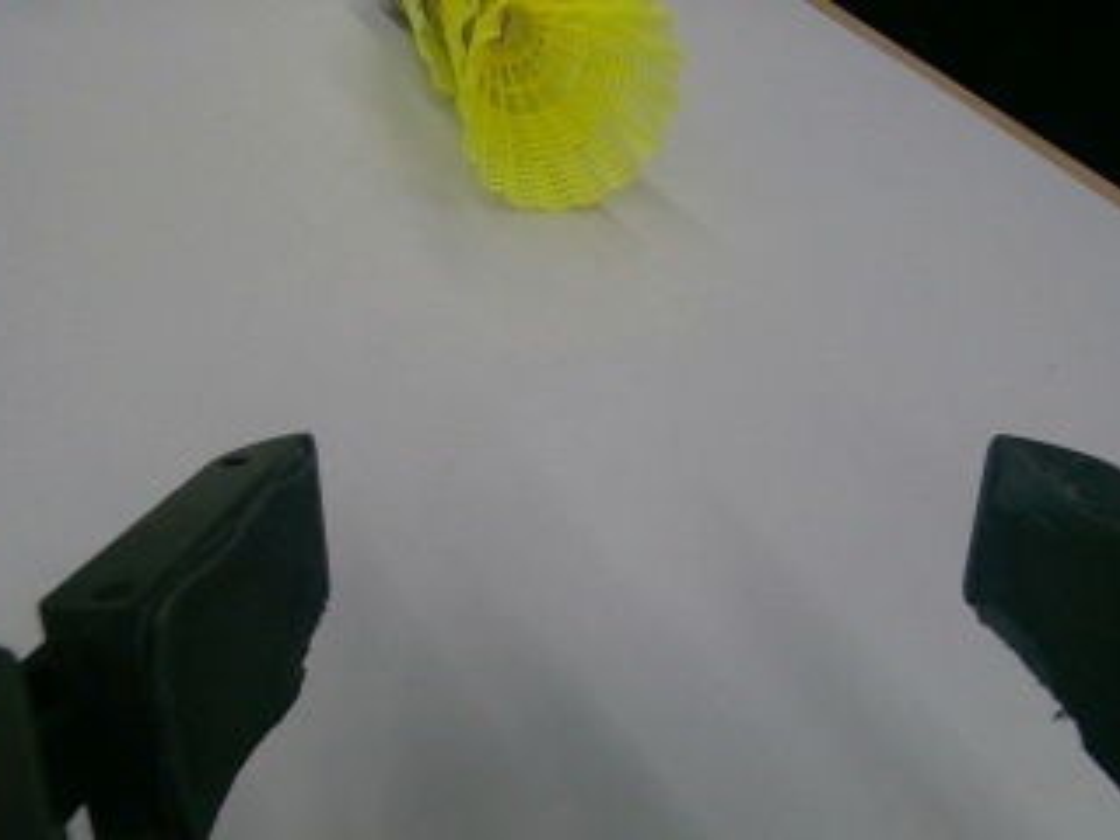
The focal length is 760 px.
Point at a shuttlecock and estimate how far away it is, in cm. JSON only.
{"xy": [554, 78], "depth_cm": 23.3}
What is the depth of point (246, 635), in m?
0.073
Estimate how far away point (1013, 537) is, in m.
0.087
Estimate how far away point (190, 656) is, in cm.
6.4
